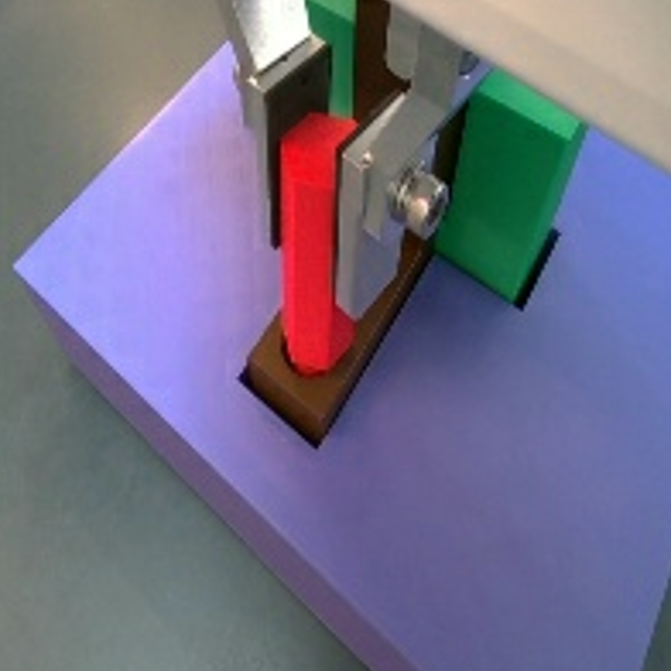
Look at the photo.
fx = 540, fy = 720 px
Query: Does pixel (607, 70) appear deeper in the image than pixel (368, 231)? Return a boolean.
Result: false
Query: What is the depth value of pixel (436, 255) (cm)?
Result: I'd estimate 20.4 cm.
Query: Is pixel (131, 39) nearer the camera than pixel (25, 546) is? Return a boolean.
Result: false
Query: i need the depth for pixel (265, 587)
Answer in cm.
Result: It's about 20.3 cm away.
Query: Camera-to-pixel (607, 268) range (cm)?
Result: About 20.1 cm from the camera.
